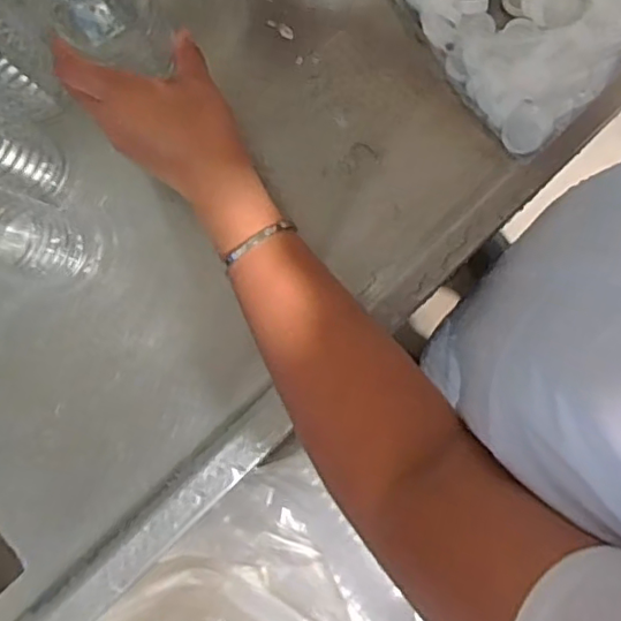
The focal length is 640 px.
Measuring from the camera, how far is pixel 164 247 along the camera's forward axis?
51.2 centimetres

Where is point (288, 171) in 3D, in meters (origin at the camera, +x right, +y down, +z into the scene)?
(-0.018, -0.115, 0.507)

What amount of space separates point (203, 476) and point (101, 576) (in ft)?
0.301

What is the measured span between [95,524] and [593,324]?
382 millimetres

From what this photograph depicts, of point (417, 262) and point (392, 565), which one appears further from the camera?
point (417, 262)

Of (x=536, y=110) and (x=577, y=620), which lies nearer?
(x=577, y=620)

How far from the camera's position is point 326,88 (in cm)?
50.6

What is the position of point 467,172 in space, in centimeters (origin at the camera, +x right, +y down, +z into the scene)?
(12.5, -11.2, 49.4)

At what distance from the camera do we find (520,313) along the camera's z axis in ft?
1.082

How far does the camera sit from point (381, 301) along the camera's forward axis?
0.491 meters

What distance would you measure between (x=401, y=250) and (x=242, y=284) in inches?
6.17

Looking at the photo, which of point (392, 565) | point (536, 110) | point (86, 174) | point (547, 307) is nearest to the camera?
point (547, 307)

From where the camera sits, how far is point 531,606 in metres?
0.238

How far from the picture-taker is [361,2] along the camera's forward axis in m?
0.508

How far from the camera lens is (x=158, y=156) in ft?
1.308

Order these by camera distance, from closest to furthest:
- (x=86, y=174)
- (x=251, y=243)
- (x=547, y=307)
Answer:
(x=547, y=307)
(x=251, y=243)
(x=86, y=174)

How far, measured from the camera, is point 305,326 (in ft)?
1.191

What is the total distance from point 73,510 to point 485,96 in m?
0.429

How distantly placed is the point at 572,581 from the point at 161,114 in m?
0.313

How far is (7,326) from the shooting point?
0.499m

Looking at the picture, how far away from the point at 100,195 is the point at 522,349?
35.5 centimetres

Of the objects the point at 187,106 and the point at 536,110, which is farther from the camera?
the point at 536,110

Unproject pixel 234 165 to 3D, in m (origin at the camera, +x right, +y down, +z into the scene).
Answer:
(-0.047, -0.091, 0.386)
